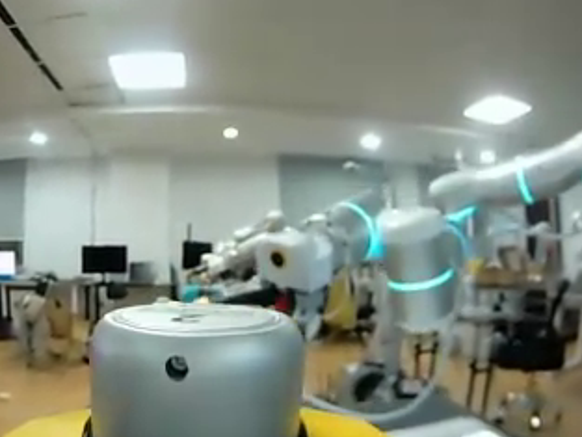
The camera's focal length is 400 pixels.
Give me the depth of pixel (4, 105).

About 3.032 m.

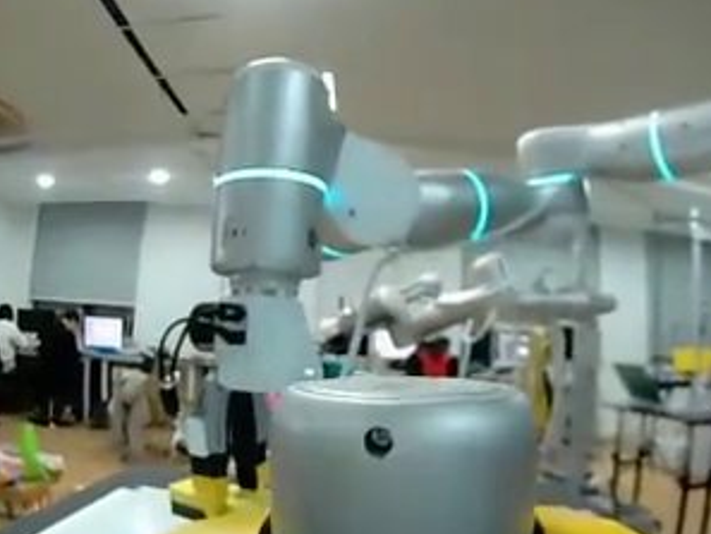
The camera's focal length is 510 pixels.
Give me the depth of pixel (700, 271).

About 4.066 m.

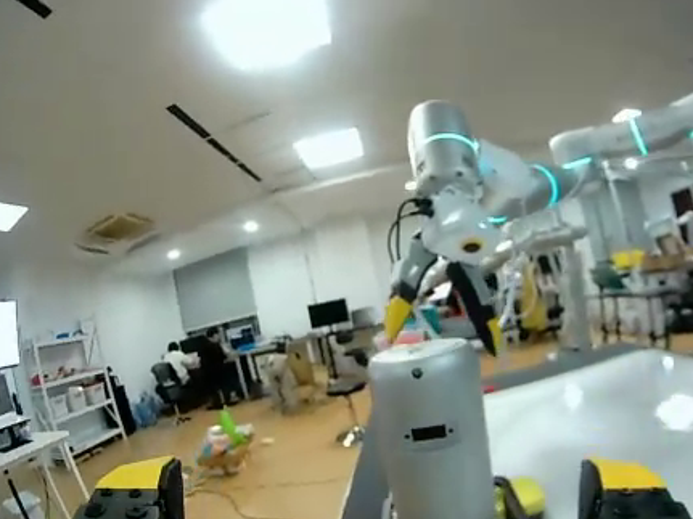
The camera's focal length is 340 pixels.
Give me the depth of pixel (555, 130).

About 3.392 m.

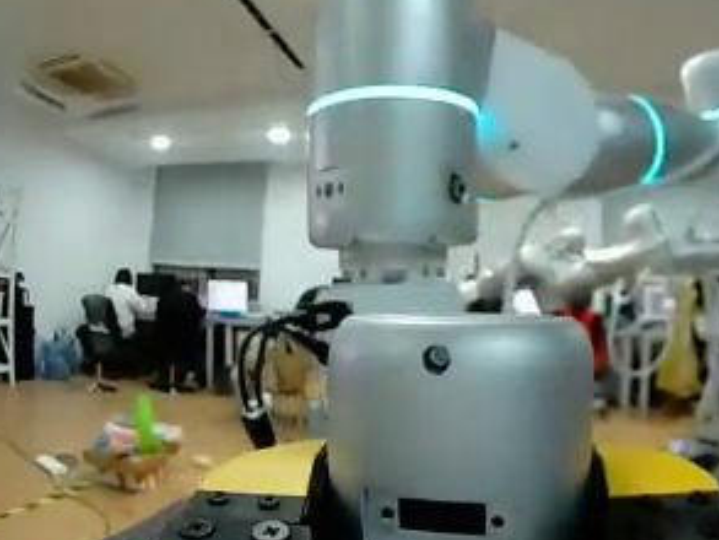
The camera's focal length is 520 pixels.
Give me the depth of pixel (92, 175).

About 4.965 m.

